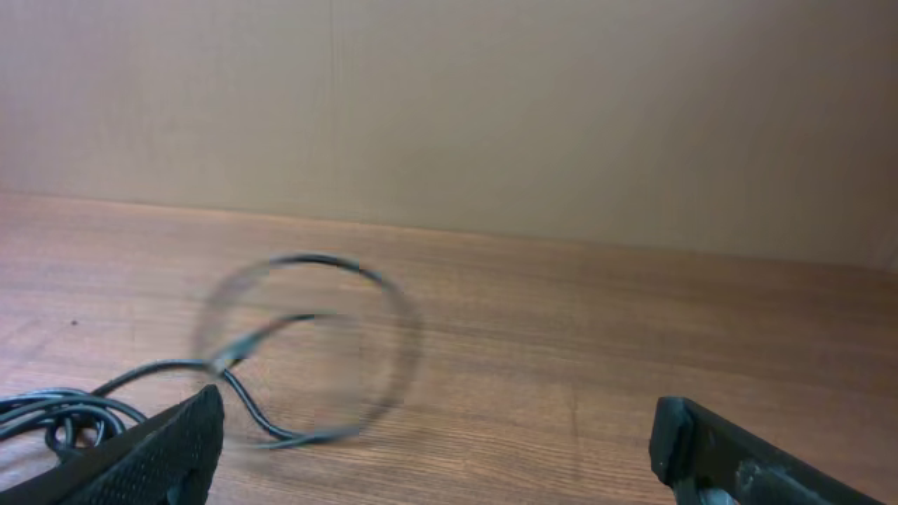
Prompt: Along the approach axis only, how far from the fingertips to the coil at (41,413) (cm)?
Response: Approximately 15.5 centimetres.

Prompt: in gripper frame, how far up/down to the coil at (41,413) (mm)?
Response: It's 152 millimetres down.

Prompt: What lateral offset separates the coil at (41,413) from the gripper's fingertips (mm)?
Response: Maybe 270 millimetres to the left.

